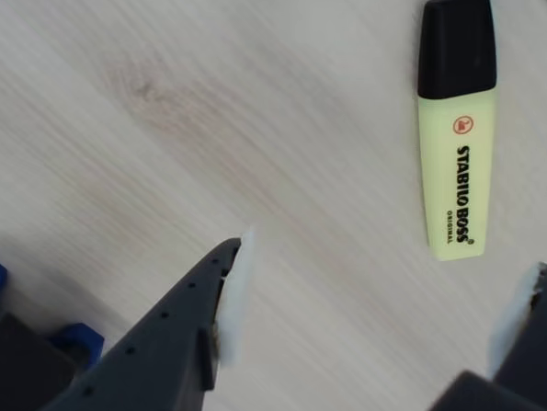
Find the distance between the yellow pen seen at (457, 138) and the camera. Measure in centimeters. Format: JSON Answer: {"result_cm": 18.9}
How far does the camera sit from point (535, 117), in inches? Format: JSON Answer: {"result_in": 7.8}
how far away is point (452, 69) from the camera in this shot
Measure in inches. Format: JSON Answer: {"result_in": 7.0}
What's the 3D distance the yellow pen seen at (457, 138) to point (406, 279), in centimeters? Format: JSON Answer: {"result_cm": 9.9}
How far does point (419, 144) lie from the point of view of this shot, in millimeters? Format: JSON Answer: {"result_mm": 197}
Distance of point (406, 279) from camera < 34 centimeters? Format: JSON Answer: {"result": true}
